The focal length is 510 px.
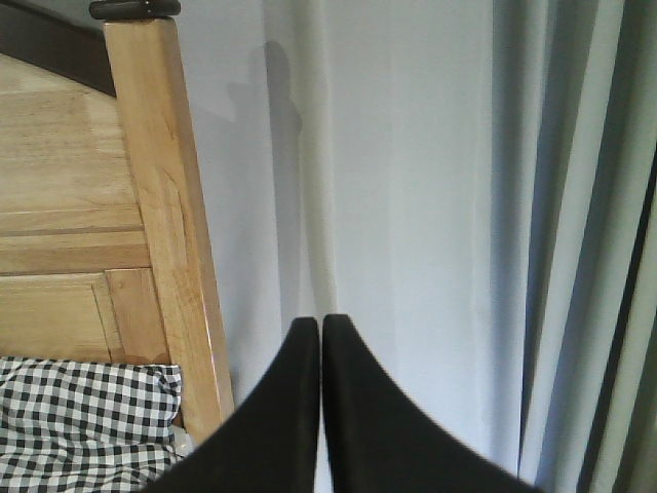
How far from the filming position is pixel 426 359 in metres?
0.764

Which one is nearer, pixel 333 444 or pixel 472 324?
pixel 333 444

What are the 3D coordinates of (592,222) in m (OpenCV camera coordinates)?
(0.440, -0.004, 0.823)

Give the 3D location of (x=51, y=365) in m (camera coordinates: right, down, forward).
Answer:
(-0.349, 0.185, 0.678)

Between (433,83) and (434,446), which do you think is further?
(433,83)

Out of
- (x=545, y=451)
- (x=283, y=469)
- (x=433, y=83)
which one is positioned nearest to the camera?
(x=283, y=469)

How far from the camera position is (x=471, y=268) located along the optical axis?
72.2 centimetres

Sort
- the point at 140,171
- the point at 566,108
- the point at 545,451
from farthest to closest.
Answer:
the point at 545,451
the point at 566,108
the point at 140,171

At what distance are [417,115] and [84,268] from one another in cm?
47.0

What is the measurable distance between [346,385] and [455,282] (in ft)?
2.211

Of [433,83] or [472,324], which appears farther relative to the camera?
[472,324]

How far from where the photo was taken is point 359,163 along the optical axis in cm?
67.7

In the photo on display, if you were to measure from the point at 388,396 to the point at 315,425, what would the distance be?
13 millimetres

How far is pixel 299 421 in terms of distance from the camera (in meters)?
0.076

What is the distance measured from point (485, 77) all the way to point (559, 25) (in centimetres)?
16.0

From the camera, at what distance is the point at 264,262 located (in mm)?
771

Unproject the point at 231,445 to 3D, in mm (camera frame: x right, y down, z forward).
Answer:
(-12, 30, 69)

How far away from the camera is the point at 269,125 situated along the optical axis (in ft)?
2.357

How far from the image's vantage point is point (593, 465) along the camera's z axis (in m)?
0.962

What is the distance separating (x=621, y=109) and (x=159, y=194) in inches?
25.81

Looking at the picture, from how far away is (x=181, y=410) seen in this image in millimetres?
700

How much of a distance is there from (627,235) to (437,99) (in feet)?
1.231

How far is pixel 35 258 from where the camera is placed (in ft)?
2.118
